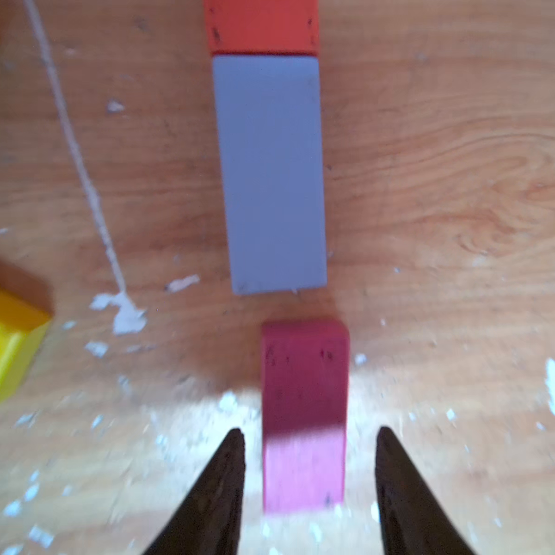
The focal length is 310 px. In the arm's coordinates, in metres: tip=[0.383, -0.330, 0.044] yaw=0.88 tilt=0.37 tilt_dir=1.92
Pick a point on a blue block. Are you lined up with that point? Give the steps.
Blue block: pixel (271, 172)
Where the gripper would land: (307, 435)
Error right in the image ≈ -0.010 m
Error up in the image ≈ 0.076 m
Image right, in the arm's axes = (cos(yaw), sin(yaw)) = (cos(0.88), sin(0.88)) = (0.637, 0.771)
Image up, in the arm's axes = (-sin(yaw), cos(yaw)) = (-0.771, 0.637)
Move = error right × image right + error up × image up = -0.010 × (0.637, 0.771) + 0.076 × (-0.771, 0.637) = (-0.065, 0.041) m
Goal = tip + move = (0.383, -0.330) + (-0.065, 0.041) = (0.318, -0.289) m
Length of the move = √((-0.065)² + 0.041²) = 0.077 m
Lined up (within 0.02 m)? 0.077 ≥ 0.02, so no
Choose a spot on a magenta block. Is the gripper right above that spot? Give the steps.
Magenta block: pixel (304, 384)
Where the gripper would land: (307, 435)
Error right in the image ≈ -0.001 m
Error up in the image ≈ 0.016 m
Image right, in the arm's axes = (cos(yaw), sin(yaw)) = (cos(0.88), sin(0.88)) = (0.637, 0.771)
Image up, in the arm's axes = (-sin(yaw), cos(yaw)) = (-0.771, 0.637)
Move = error right × image right + error up × image up = -0.001 × (0.637, 0.771) + 0.016 × (-0.771, 0.637) = (-0.013, 0.009) m
Goal = tip + move = (0.383, -0.330) + (-0.013, 0.009) = (0.370, -0.321) m
Length of the move = √((-0.013)² + 0.009²) = 0.016 m
Lined up (within 0.02 m)? 0.016 < 0.02, so yes
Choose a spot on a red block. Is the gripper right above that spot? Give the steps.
Red block: pixel (261, 24)
Where the gripper would land: (307, 435)
Error right in the image ≈ -0.011 m
Error up in the image ≈ 0.112 m
Image right, in the arm's axes = (cos(yaw), sin(yaw)) = (cos(0.88), sin(0.88)) = (0.637, 0.771)
Image up, in the arm's axes = (-sin(yaw), cos(yaw)) = (-0.771, 0.637)
Move = error right × image right + error up × image up = -0.011 × (0.637, 0.771) + 0.112 × (-0.771, 0.637) = (-0.093, 0.063) m
Goal = tip + move = (0.383, -0.330) + (-0.093, 0.063) = (0.290, -0.267) m
Length of the move = √((-0.093)² + 0.063²) = 0.112 m
Lined up (within 0.02 m)? 0.112 ≥ 0.02, so no
